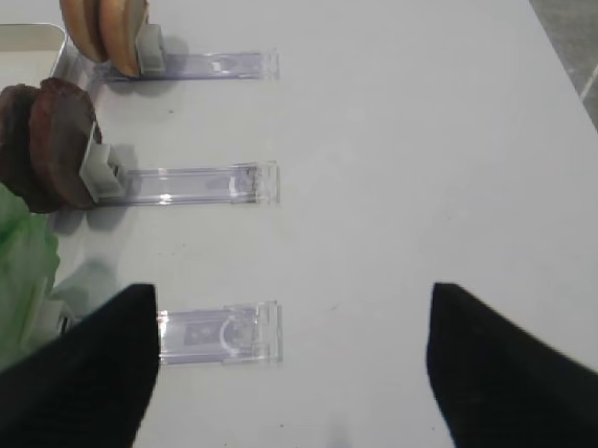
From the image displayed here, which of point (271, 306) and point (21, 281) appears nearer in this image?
point (21, 281)

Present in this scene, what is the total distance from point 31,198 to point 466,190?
0.316 m

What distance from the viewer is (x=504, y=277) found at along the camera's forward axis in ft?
1.171

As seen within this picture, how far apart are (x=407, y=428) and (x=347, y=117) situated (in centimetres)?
26.1

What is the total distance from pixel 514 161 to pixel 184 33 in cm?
34.2

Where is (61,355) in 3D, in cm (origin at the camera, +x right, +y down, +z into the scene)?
(-3.9, 2.2, 8.4)

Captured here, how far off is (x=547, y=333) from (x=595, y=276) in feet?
0.202

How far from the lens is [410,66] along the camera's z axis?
49.0 centimetres

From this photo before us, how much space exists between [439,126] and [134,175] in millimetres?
261

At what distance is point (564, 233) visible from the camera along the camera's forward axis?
1.240ft

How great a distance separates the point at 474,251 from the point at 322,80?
0.707 feet

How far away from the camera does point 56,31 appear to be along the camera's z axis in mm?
494

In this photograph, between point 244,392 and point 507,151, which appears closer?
point 244,392

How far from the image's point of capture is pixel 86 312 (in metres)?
0.345

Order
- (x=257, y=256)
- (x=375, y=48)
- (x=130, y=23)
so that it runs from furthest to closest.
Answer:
(x=375, y=48), (x=130, y=23), (x=257, y=256)

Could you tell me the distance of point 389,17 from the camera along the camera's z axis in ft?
1.762

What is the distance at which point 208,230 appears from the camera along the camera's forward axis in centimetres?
38.2

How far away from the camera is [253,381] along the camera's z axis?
317 mm

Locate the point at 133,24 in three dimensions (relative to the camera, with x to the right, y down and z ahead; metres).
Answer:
(-0.139, -0.168, 0.427)

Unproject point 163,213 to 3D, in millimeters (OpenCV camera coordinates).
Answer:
(-104, -8, 391)

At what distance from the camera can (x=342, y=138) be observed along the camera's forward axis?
0.435 metres

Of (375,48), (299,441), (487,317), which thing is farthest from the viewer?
(375,48)

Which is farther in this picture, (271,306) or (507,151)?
(507,151)
